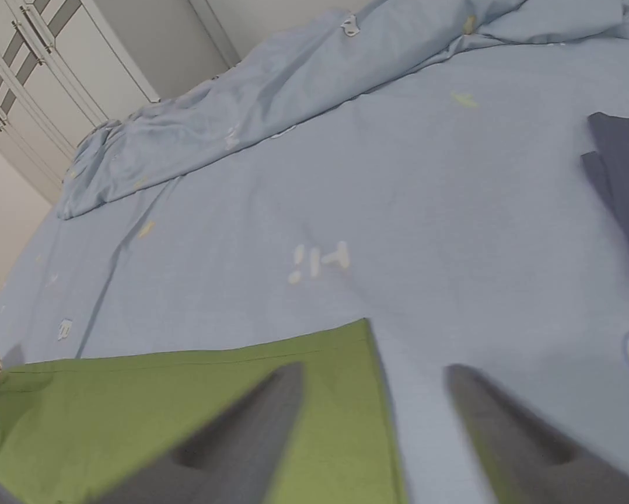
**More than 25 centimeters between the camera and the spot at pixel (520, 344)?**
no

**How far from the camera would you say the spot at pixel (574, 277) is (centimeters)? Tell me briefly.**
Depth: 13.0 centimeters.

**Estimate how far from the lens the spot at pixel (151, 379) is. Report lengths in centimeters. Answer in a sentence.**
It's 23.3 centimeters away.

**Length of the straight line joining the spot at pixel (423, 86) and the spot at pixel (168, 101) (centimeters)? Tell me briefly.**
Around 79.1 centimeters.

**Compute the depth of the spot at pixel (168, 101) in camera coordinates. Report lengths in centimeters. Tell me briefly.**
Depth: 80.7 centimeters.

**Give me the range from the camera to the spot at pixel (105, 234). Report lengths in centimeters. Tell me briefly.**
Close to 48.4 centimeters.

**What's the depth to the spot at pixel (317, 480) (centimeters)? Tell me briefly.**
13.9 centimeters, roughly.

